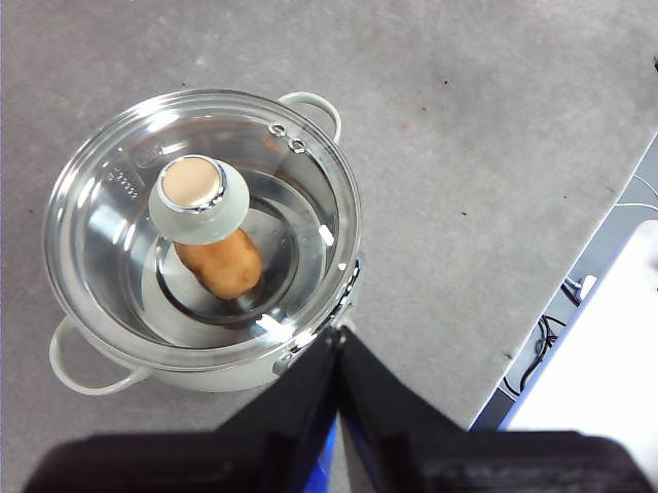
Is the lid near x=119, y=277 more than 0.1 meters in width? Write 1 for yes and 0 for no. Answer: 1
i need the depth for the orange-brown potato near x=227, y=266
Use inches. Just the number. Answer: 15.7
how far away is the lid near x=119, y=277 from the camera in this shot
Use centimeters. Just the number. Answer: 40.1
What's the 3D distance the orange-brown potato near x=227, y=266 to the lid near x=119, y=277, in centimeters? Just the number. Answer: 9.3
